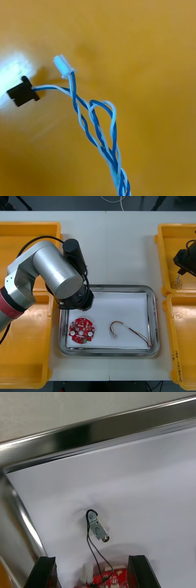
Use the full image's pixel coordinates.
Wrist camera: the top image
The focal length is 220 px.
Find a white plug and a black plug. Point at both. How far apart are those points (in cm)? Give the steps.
White plug: pixel (63, 65), depth ≈ 9.3 cm
Black plug: pixel (21, 92), depth ≈ 9.8 cm
Difference in the image plane ≈ 2.3 cm
Depth difference = 9.8 - 9.3 = 0.5 cm
Total distance = sqrt(difference in the image plane^2 + depth difference^2) = sqrt(2.3^2 + 0.5^2) = 2.4 cm
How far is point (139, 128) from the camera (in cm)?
11.1
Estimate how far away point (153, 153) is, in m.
0.117
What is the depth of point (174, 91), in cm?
10.3
